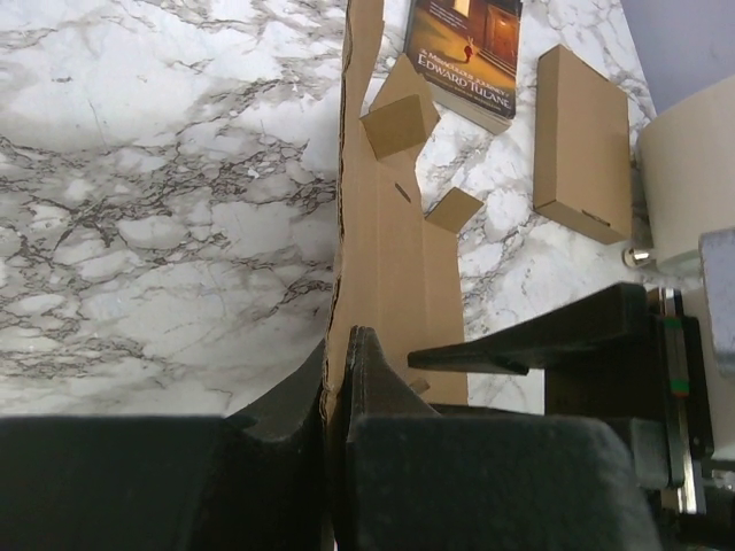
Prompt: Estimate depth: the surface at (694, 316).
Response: 0.169m

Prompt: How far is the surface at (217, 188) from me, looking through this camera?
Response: 0.318m

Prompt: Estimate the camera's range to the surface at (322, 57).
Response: 0.382m

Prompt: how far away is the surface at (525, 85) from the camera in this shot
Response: 0.520m

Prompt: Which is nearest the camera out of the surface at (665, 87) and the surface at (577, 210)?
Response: the surface at (577, 210)

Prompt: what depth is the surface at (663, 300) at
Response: 0.174m

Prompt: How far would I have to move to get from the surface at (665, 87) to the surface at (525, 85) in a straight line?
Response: 0.315m

